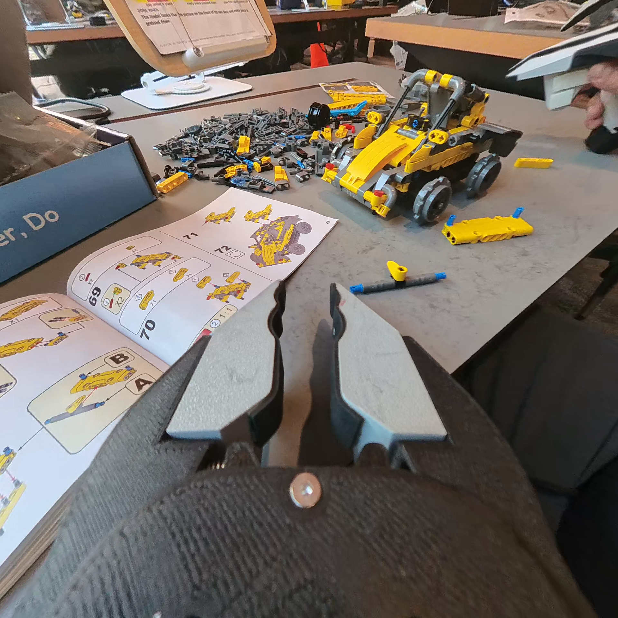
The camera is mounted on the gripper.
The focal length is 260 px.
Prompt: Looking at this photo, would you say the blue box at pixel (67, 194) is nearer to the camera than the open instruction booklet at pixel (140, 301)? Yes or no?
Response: no

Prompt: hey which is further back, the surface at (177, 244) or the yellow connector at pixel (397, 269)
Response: surface at (177, 244)

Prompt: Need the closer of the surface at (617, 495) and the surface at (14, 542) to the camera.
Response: surface at (14, 542)

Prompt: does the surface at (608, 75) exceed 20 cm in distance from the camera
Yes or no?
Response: yes

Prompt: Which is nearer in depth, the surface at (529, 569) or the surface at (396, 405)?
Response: surface at (529, 569)

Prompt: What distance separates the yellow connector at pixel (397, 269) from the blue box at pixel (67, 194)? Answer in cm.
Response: 26

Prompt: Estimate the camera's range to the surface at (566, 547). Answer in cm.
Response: 16

